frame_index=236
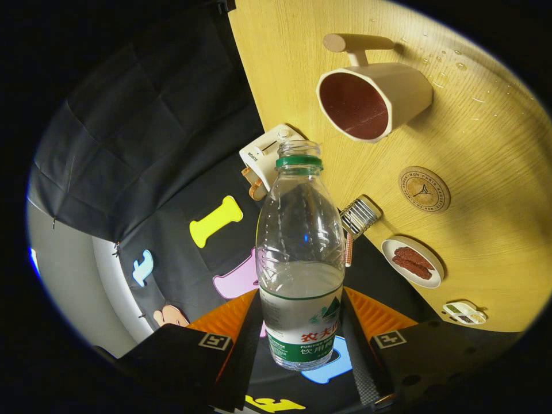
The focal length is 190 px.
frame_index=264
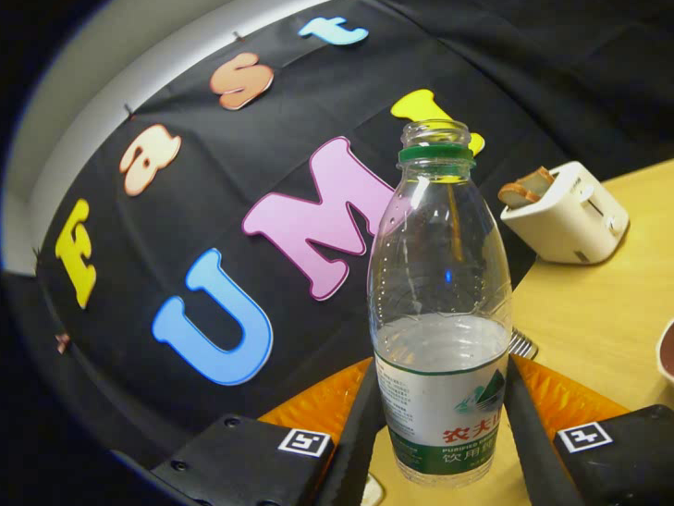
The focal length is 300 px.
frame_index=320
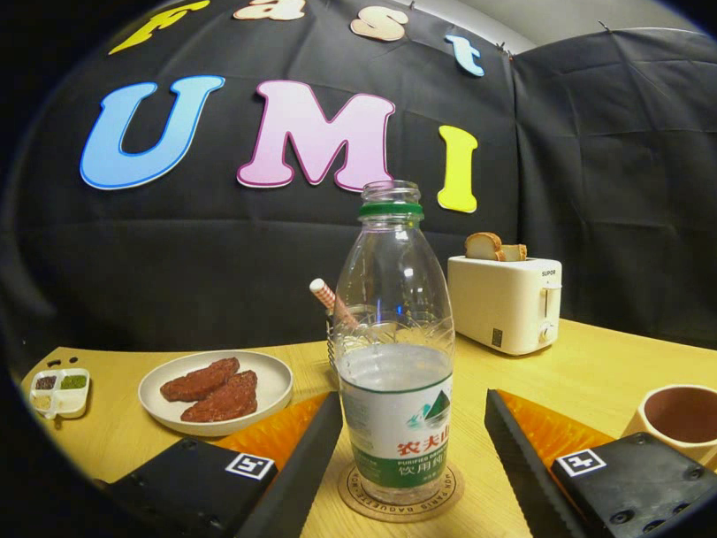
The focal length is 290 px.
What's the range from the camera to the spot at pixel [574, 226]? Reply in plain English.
It's 748mm away.

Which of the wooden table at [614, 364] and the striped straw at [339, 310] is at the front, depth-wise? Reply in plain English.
The striped straw is closer to the camera.

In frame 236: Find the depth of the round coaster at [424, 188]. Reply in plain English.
It's roughly 217mm from the lens.

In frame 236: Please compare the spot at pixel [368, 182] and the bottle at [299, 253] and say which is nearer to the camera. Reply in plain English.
The bottle at [299, 253] sits closer.

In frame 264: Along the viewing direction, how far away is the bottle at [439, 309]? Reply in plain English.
97mm.

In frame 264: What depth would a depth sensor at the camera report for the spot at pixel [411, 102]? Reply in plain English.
Roughly 741mm from the viewpoint.

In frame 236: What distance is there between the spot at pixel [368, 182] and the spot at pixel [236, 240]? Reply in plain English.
571mm

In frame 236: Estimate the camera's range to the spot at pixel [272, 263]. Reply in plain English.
103mm from the camera.

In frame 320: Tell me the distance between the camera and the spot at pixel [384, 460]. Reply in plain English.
Estimated at 117mm.

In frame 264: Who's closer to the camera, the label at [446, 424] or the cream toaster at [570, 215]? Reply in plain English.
Closer: the label

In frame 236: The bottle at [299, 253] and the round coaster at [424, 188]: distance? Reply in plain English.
approx 246mm

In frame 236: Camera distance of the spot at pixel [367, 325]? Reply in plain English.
75mm.

